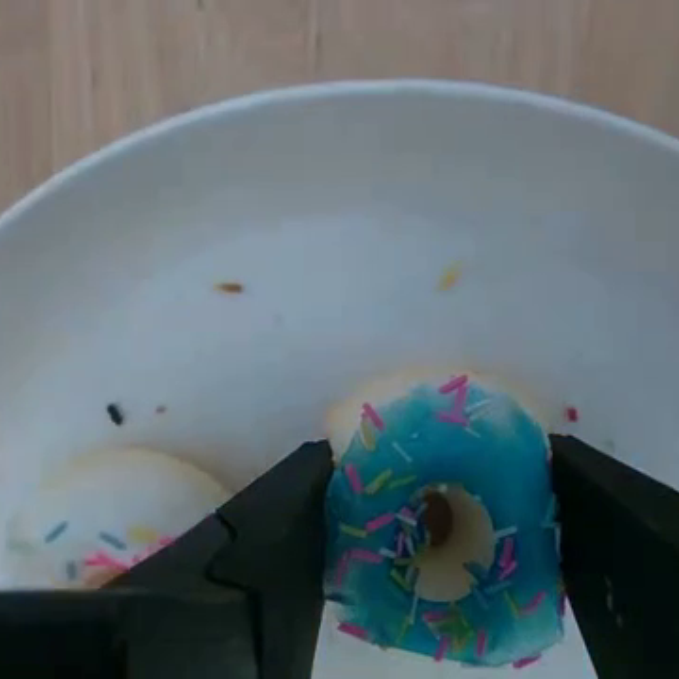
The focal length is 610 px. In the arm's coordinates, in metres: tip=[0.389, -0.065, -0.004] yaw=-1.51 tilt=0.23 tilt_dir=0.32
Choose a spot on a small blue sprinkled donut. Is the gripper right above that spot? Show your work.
Small blue sprinkled donut: at (438, 513)
Going straight down, the gripper lands at: (432, 453)
Gap right in the image: about 0.001 m
Gap up in the image: about -0.004 m
Image right, in the arm's axes = (cos(yaw), sin(yaw)) = (cos(-1.51), sin(-1.51)) = (0.061, -0.998)
Image up, in the arm's axes = (-sin(yaw), cos(yaw)) = (0.998, 0.061)
Move = gap right * image right + gap up * image up = 0.001 * (0.061, -0.998) + (-0.004) * (0.998, 0.061) = (-0.004, -0.001) m
New position = tip + move = (0.389, -0.065) + (-0.004, -0.001) = (0.385, -0.066) m
Distance to move = sqrt((-0.004)^2 + (-0.001)^2) = 0.004 m
Lined up (within 0.02 m)? 0.004 < 0.02, so yes
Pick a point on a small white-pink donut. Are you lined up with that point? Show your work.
Small white-pink donut: at (104, 534)
Going straight down, the gripper lands at: (432, 453)
Gap right in the image: about -0.052 m
Gap up in the image: about -0.008 m
Image right, in the arm's axes = (cos(yaw), sin(yaw)) = (cos(-1.51), sin(-1.51)) = (0.061, -0.998)
Image up, in the arm's axes = (-sin(yaw), cos(yaw)) = (0.998, 0.061)
Move = gap right * image right + gap up * image up = -0.052 * (0.061, -0.998) + (-0.008) * (0.998, 0.061) = (-0.011, 0.051) m
New position = tip + move = (0.389, -0.065) + (-0.011, 0.051) = (0.378, -0.014) m
Distance to move = sqrt((-0.011)^2 + 0.051^2) = 0.052 m
Lined up (within 0.02 m)? 0.052 >= 0.02, so no
